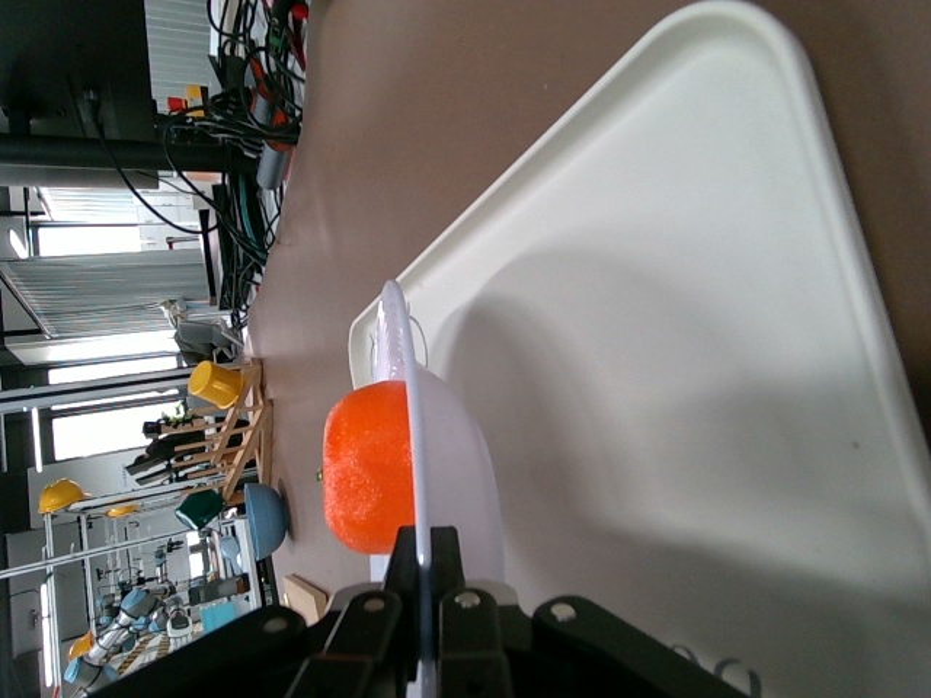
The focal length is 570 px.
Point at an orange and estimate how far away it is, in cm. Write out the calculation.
Pixel: (367, 432)
Edge pixels: (363, 386), (370, 553)
Apparent span = √((370 − 363)² + (553 − 386)²) = 167 px
Real span ≈ 6.2 cm
Distance = focal length × real span ÷ apparent span = 570 × 6.2 ÷ 167 = 21.2 cm
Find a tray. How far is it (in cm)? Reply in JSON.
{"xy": [650, 313], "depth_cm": 18.0}
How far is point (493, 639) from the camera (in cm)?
10.2
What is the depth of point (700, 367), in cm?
16.5
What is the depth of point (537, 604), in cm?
25.9
